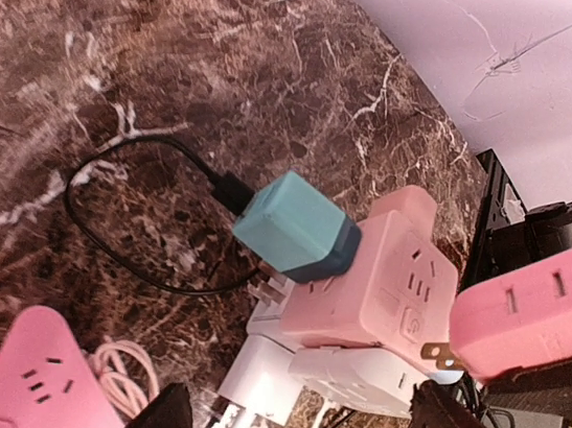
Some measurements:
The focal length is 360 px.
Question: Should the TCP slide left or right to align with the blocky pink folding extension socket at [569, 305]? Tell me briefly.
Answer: From what I can see, right.

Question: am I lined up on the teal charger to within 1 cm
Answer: no

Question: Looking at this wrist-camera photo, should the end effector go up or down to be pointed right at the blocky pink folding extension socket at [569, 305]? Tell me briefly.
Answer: Move up in the image.

